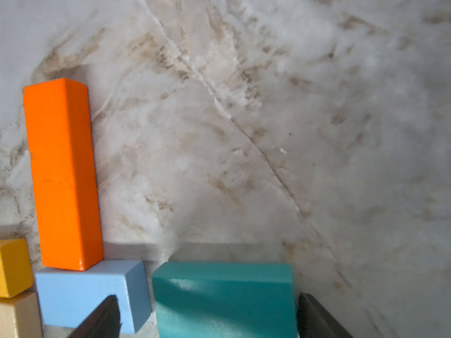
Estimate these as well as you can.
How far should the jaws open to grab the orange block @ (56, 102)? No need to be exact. 31 mm
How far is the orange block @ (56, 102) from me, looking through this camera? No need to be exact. 110 mm
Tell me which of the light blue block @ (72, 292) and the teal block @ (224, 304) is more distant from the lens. the light blue block
